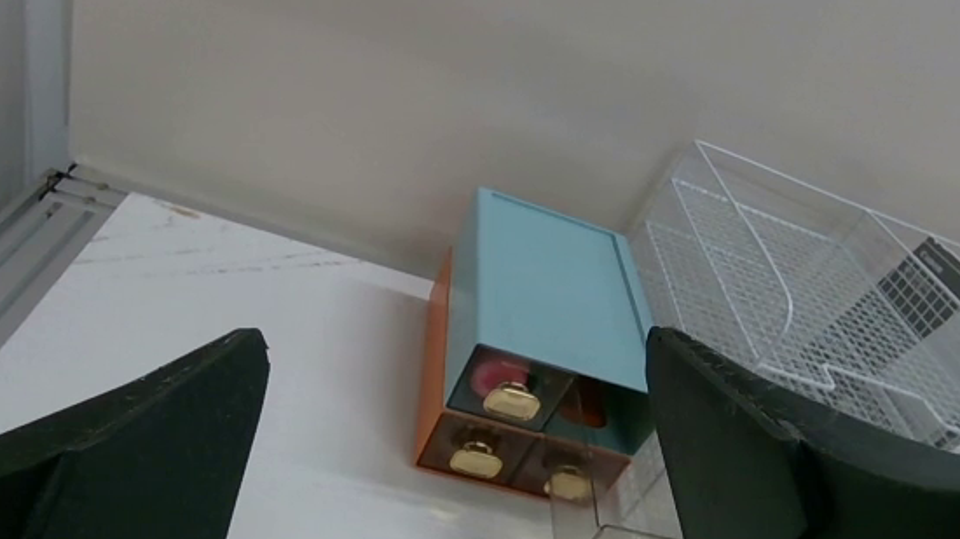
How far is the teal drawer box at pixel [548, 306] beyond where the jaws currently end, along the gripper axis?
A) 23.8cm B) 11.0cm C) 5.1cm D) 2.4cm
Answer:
A
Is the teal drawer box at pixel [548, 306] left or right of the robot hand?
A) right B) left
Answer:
A
